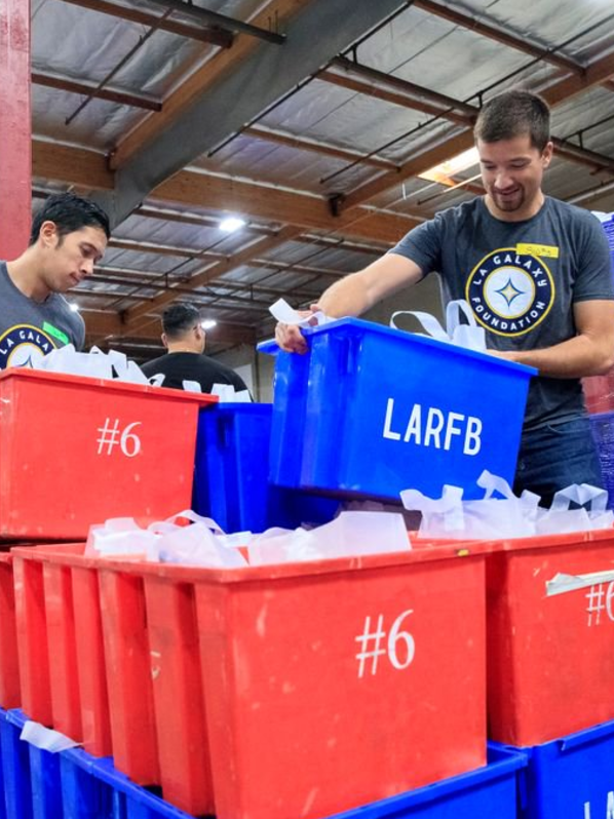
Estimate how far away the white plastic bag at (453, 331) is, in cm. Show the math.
Edges: (391, 316), (486, 342)
Physical size ≈ 20.1 cm
Apparent size = √((486 − 391)² + (342 − 316)²) = 98 px
Focal length ≈ 780 px
Depth = focal length × physical size ÷ apparent size = 780 × 20.1 ÷ 98 = 160.0 cm
